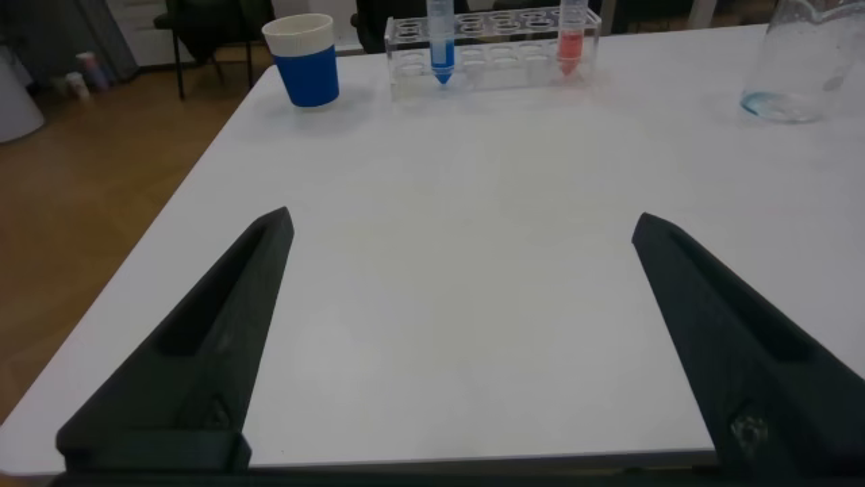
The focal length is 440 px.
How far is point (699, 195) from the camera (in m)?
0.349
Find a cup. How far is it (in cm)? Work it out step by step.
Pixel: (299, 34)
Endpoints: (274, 63), (334, 58)
Size in the image = √((334 - 274)² + (63 - 58)²) = 60 px
True size ≈ 6.4 cm
Depth = focal length × true size / size in the image = 440 × 6.4 / 60 = 46.9 cm
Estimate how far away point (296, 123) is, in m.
0.490
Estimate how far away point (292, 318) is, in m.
0.288
